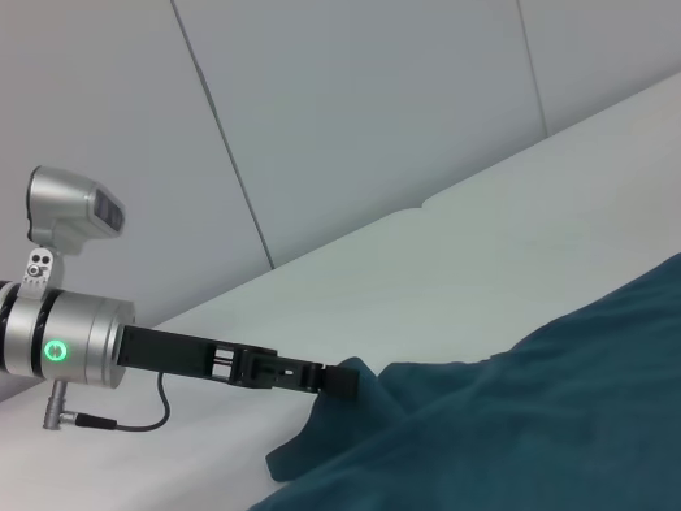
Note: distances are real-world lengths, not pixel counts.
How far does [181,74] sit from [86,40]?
9.6cm

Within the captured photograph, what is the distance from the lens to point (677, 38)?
3.367ft

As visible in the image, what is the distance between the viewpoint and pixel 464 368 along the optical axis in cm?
55.6

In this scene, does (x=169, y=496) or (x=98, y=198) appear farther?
(x=169, y=496)

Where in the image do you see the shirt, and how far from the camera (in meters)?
(576, 421), 0.458 meters

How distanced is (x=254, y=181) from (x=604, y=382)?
0.482 metres

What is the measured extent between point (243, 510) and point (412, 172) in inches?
20.71

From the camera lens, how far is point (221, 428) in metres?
0.602

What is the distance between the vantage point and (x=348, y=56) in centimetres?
86.6

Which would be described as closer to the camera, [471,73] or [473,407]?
[473,407]

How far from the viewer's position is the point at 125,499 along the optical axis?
0.556 metres

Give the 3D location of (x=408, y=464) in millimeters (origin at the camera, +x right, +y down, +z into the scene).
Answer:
(40, 124, 472)

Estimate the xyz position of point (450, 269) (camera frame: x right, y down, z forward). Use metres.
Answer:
(0.101, 0.013, 0.724)

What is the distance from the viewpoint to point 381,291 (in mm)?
727

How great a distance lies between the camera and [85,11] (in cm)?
74.9

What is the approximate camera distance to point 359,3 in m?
0.853

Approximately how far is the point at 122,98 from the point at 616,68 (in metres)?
0.613

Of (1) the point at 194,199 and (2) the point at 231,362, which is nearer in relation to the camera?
(2) the point at 231,362
